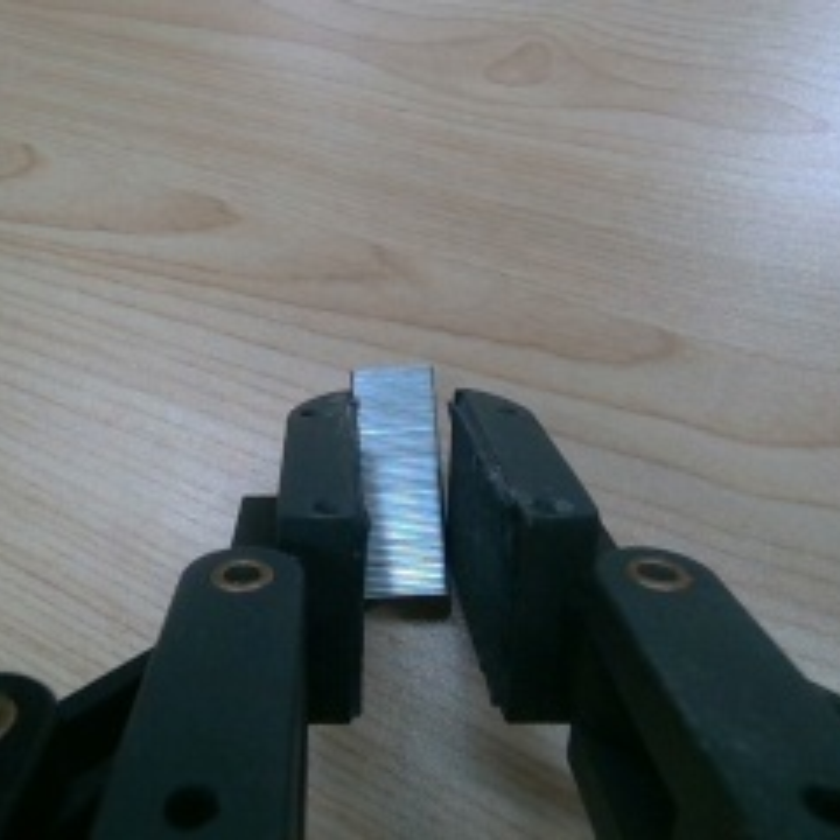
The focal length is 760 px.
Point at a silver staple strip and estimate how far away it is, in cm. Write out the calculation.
Pixel: (393, 400)
Endpoints: (394, 367), (406, 598)
Apparent size = sqrt((406 - 394)^2 + (598 - 367)^2) = 231 px
Physical size: about 3.1 cm
Depth = focal length * physical size / apparent size = 760 * 3.1 / 231 = 10.2 cm
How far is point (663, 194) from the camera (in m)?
0.136
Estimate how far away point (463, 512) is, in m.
0.088
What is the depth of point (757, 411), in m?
0.114
